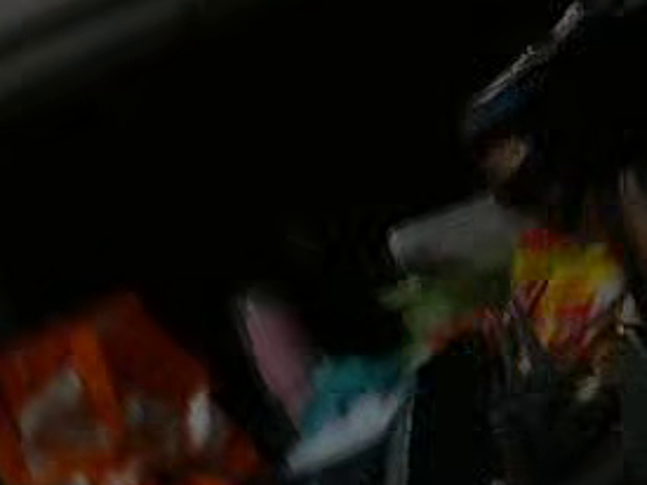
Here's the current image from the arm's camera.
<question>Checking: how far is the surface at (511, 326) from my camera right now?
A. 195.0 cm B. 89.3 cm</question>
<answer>B</answer>
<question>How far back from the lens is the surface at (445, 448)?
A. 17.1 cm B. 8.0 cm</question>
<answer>B</answer>
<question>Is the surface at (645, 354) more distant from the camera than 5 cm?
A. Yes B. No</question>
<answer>A</answer>
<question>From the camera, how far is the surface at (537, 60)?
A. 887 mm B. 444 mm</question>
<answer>B</answer>
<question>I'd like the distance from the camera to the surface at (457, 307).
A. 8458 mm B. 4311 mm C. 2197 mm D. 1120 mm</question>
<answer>D</answer>
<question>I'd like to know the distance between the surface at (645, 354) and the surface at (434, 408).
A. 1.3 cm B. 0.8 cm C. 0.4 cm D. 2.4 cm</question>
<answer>D</answer>
